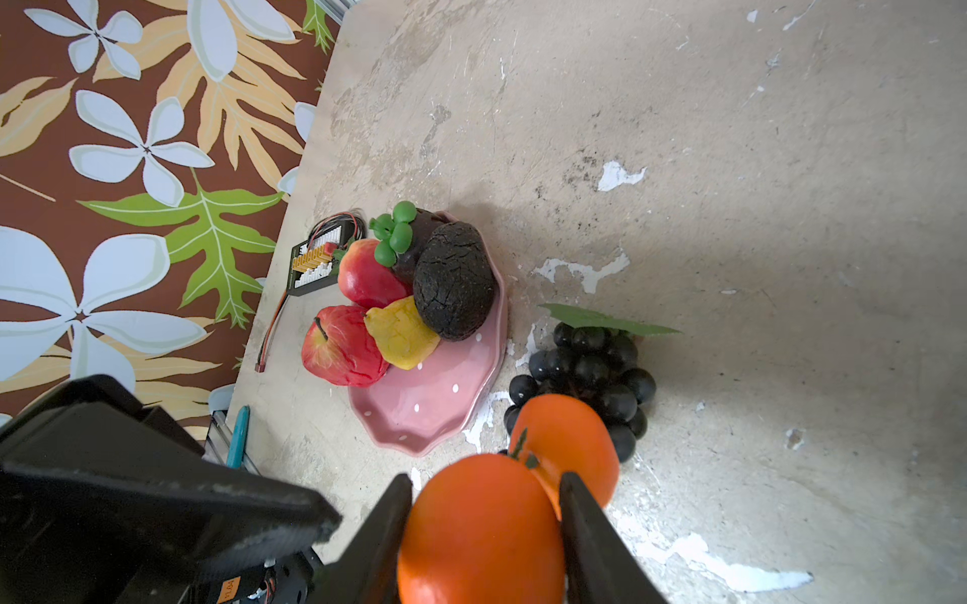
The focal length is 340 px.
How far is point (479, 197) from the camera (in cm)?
31.2
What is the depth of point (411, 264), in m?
0.269
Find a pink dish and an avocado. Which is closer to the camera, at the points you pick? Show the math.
Pink dish: at (418, 405), depth: about 29.3 cm
Avocado: at (455, 284), depth: about 22.6 cm
Depths: 22.6 < 29.3
Closer to the camera: avocado
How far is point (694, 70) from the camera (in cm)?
21.8
